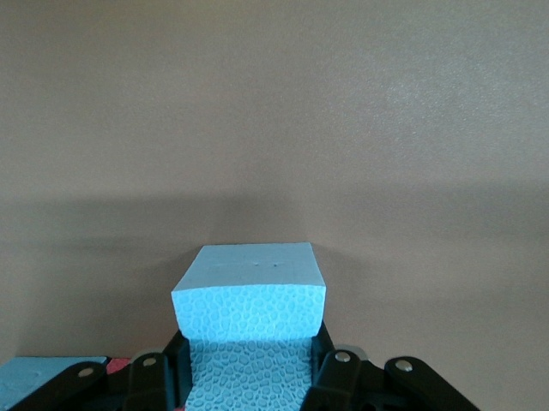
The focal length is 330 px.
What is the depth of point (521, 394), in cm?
19.2
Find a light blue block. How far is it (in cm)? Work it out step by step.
Location: (246, 291)
Edge pixels: (171, 295), (325, 290)
Span in the image = √((325 - 171)² + (295 - 290)²) = 154 px
Physical span ≈ 5.9 cm
Distance from the camera = focal length × physical span / span in the image = 330 × 5.9 / 154 = 12.6 cm
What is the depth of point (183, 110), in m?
0.174
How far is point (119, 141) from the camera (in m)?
0.179
